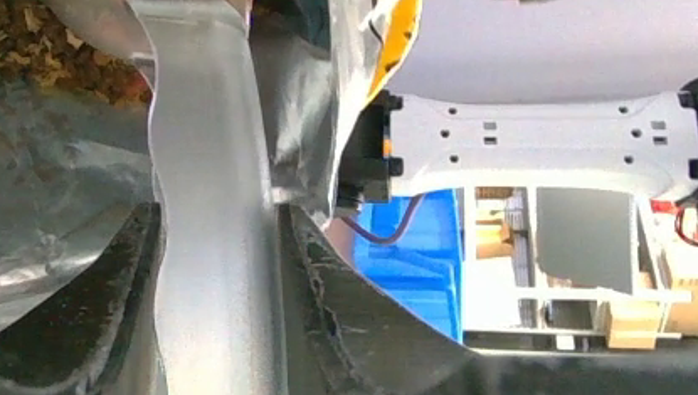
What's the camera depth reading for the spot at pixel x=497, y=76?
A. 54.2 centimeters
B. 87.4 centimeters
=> B
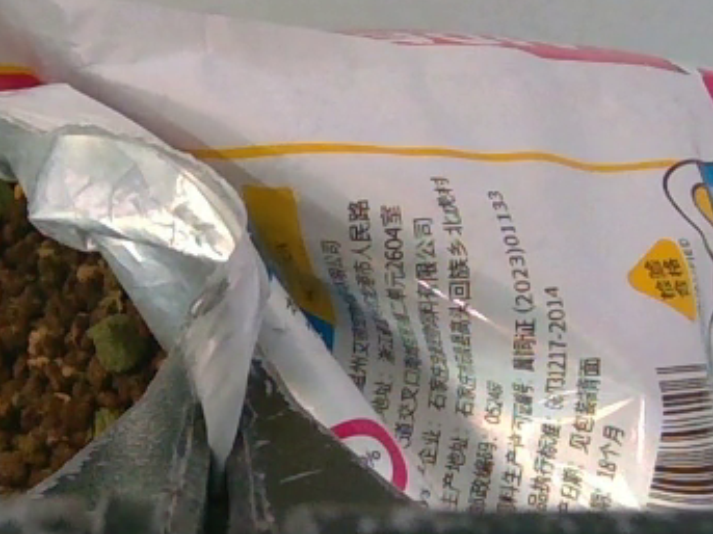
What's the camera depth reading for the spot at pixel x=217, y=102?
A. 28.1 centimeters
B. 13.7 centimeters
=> B
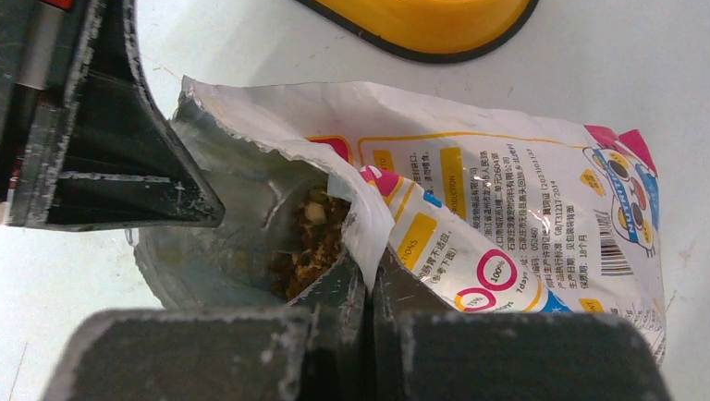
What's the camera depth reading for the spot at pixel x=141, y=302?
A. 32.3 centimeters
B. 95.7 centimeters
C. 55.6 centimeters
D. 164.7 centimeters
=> A
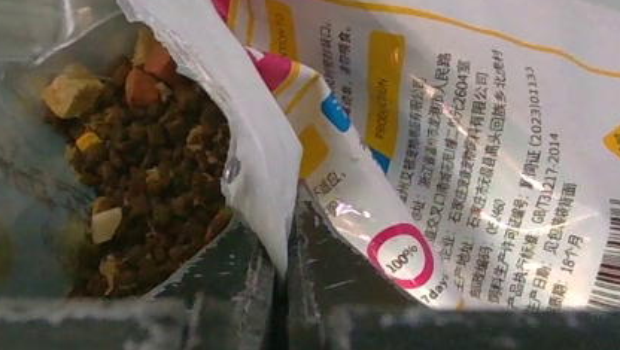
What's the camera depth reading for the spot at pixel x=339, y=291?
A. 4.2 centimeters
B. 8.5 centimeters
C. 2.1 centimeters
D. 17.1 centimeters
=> B
